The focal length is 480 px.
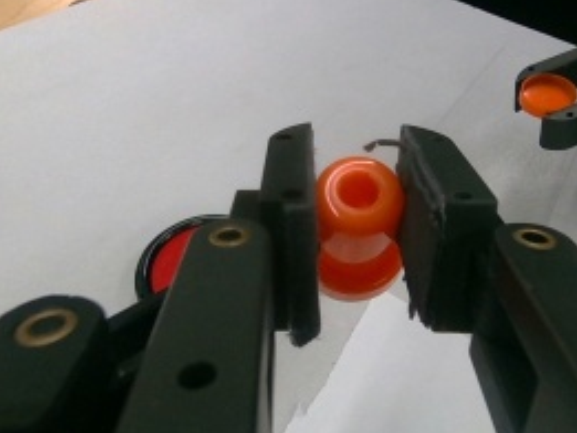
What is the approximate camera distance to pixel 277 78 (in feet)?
1.156

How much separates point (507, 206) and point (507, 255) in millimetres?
240

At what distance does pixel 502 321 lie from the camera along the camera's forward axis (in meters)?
0.073

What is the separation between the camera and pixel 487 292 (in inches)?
2.99

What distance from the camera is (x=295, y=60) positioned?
0.372 metres

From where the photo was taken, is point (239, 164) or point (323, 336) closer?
point (323, 336)

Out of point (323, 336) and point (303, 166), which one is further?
point (323, 336)

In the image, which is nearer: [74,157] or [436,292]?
[436,292]

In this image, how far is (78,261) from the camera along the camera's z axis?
0.770 ft

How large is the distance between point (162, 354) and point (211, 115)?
27.6 centimetres

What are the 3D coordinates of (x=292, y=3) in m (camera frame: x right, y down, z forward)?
(0.005, -0.194, 0.435)

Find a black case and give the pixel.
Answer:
(169, 263)

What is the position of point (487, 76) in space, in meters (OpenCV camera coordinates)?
(0.166, -0.117, 0.386)

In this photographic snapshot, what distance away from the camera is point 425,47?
0.407 m

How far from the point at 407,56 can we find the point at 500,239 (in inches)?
14.04

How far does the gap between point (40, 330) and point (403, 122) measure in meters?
0.303

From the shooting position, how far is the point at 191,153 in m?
0.292

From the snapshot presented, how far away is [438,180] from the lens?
8.5 centimetres
